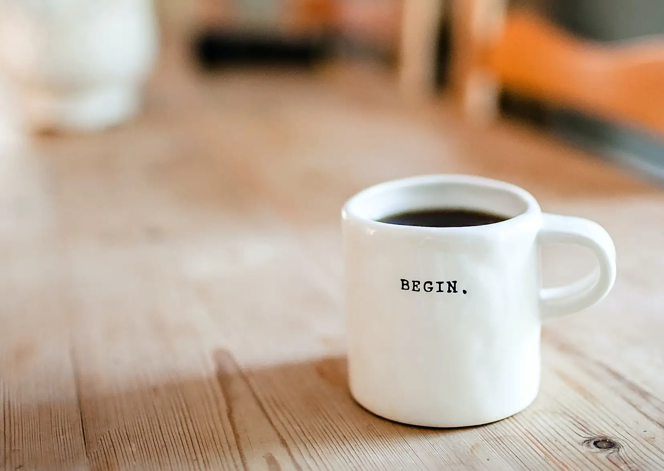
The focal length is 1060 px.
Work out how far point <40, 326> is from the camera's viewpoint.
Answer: 596 millimeters
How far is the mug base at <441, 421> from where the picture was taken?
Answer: 475 millimeters
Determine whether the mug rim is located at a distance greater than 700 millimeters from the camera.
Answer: No
